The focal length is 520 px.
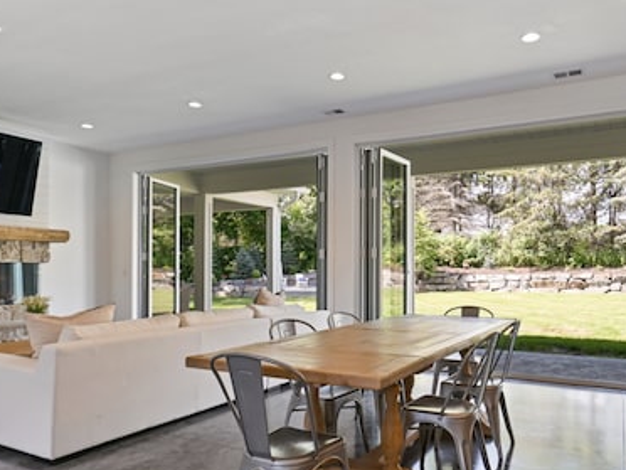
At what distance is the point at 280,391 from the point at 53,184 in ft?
16.0

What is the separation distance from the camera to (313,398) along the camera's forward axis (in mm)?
2663

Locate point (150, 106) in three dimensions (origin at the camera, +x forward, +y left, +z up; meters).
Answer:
(6.22, 1.79, 1.43)

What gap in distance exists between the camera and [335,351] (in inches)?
101

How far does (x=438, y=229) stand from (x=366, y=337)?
9.46 m

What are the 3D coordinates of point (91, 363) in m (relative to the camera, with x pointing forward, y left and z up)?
(3.41, 1.36, -0.80)

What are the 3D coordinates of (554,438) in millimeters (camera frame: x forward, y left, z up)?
(3327, -1659, -1399)

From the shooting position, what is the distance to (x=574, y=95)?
4.75 meters

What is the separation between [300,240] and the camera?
42.6ft

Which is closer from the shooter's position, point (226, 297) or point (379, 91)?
point (379, 91)

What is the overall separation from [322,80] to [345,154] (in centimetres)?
132

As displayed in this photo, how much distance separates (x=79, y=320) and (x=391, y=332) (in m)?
2.20

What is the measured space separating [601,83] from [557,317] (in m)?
6.15

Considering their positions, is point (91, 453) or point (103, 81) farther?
point (103, 81)

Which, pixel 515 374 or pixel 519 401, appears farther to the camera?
pixel 515 374

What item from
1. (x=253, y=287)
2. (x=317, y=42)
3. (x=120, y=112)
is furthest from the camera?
(x=253, y=287)

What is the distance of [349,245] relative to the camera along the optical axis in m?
6.12

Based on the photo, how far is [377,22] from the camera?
151 inches

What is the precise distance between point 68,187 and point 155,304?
208 centimetres

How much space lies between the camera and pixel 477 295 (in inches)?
437

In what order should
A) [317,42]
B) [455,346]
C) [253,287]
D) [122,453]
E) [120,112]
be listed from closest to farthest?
[455,346] → [122,453] → [317,42] → [120,112] → [253,287]

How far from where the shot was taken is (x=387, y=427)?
257 centimetres

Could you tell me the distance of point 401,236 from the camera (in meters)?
6.53
